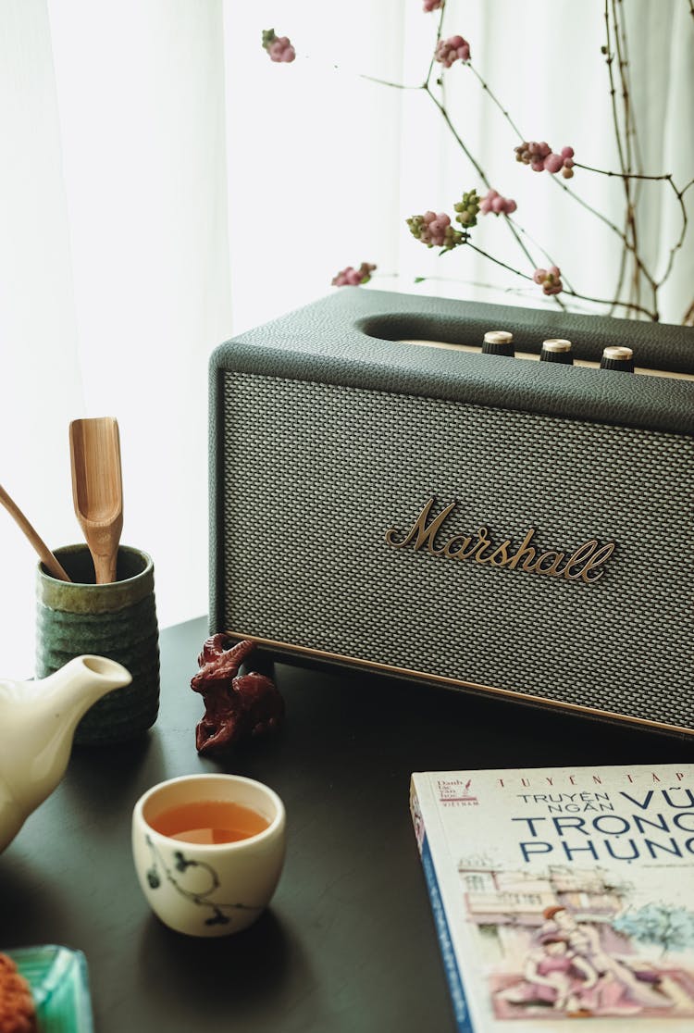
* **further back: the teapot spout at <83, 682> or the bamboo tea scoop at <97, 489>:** the bamboo tea scoop
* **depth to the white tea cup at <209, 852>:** 73.8 centimetres
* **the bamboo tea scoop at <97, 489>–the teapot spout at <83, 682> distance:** 15.2 centimetres
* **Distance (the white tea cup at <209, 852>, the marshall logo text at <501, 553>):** 23.3 centimetres
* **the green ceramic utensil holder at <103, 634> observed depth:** 87.3 centimetres
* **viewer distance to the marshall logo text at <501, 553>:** 87.7 centimetres
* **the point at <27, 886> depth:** 80.1 centimetres
